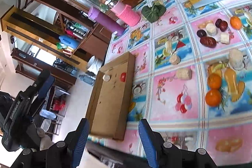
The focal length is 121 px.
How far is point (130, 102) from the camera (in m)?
0.364
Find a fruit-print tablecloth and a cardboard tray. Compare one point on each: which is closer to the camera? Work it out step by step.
Fruit-print tablecloth: at (174, 122), depth ≈ 22.8 cm
Cardboard tray: at (111, 101), depth ≈ 44.1 cm
Depths: 22.8 < 44.1
Closer: fruit-print tablecloth
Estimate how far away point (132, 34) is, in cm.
53.3
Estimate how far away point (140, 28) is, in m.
0.498
